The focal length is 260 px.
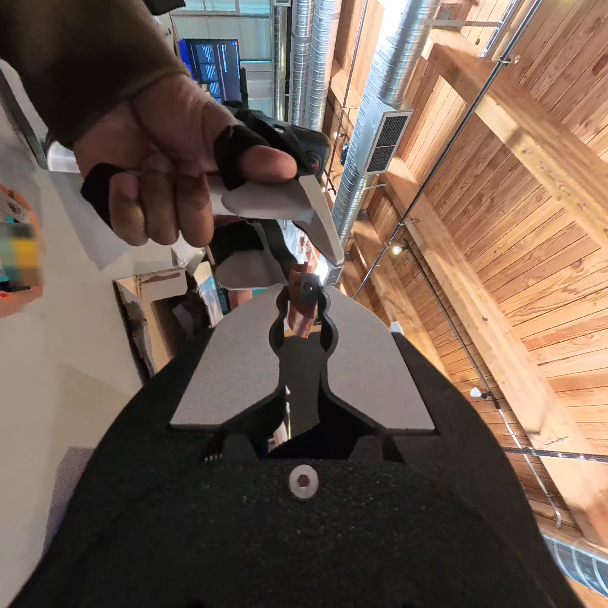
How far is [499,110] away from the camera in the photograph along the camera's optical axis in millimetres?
1878

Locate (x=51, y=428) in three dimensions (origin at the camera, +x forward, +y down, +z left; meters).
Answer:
(0.176, 0.086, 0.174)

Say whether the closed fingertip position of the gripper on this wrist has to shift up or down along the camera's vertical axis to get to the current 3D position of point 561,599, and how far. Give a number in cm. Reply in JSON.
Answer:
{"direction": "down", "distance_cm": 5.6}

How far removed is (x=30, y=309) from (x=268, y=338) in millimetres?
202

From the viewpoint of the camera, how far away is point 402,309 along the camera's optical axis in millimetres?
3937

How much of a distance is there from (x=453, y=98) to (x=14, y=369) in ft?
12.073

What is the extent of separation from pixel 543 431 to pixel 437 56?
11.049ft

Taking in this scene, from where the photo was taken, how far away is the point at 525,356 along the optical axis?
7.971ft

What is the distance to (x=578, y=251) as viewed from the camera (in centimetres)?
192.9

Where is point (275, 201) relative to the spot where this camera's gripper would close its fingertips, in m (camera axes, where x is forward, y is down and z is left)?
(-0.004, -0.048, 0.015)

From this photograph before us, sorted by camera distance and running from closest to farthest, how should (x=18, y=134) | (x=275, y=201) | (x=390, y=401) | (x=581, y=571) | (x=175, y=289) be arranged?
(x=390, y=401) < (x=275, y=201) < (x=18, y=134) < (x=175, y=289) < (x=581, y=571)

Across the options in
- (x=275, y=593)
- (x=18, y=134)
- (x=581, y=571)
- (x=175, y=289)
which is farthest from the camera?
(x=581, y=571)

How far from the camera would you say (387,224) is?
412.8 centimetres

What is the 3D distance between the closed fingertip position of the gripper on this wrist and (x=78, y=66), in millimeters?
179

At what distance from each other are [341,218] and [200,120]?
3921 millimetres

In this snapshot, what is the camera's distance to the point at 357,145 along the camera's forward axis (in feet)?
9.589

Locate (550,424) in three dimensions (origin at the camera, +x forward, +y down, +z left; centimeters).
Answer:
(218.0, 103.0, -210.7)

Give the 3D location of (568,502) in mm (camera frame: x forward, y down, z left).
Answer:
(2033, 1582, -2112)

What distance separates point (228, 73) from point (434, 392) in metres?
6.681

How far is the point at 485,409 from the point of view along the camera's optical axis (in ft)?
10.147

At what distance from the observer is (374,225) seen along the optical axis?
4569 millimetres

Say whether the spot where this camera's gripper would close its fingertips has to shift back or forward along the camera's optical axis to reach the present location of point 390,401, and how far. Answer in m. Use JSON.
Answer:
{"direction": "back", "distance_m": 0.074}

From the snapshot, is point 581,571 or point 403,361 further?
point 581,571

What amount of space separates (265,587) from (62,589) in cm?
3.0

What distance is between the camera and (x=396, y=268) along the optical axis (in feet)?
13.724

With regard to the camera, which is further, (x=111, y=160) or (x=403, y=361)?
(x=111, y=160)

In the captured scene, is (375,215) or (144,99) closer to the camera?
(144,99)
